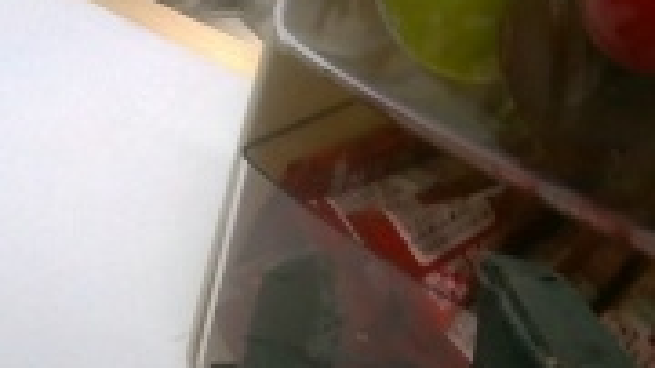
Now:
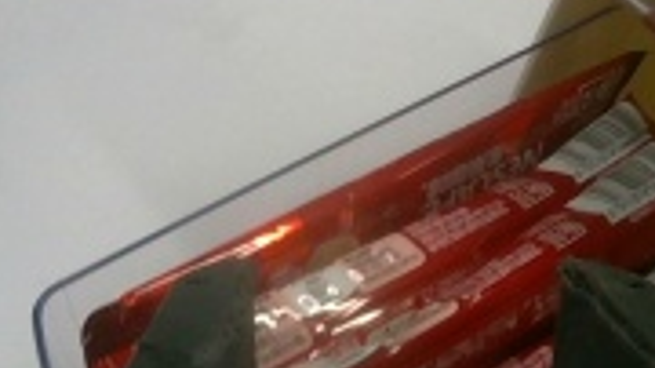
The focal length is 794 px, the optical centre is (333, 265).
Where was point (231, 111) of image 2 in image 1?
out of view
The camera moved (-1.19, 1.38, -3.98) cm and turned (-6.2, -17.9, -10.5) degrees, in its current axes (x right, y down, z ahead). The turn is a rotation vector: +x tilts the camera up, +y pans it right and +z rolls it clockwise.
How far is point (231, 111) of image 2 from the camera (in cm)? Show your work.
Match in image 1: out of view, so can't triangulate
Depth by eye ≈ 28.2 cm
